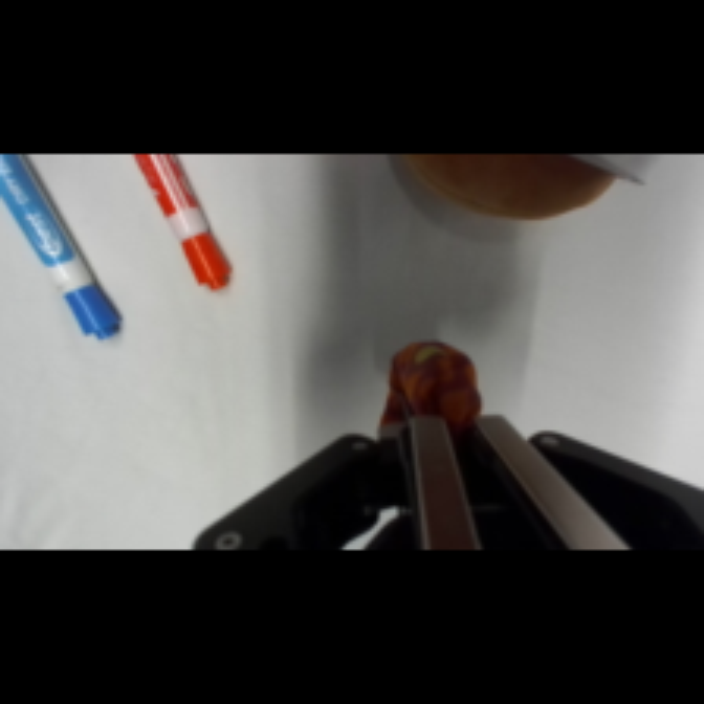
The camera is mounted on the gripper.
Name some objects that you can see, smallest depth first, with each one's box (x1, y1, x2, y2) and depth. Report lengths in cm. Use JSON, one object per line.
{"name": "brown wooden bowl", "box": [405, 154, 613, 220], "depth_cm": 14.3}
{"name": "blue marker", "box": [0, 154, 119, 339], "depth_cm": 18.8}
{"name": "red marker", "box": [135, 154, 233, 289], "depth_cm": 18.9}

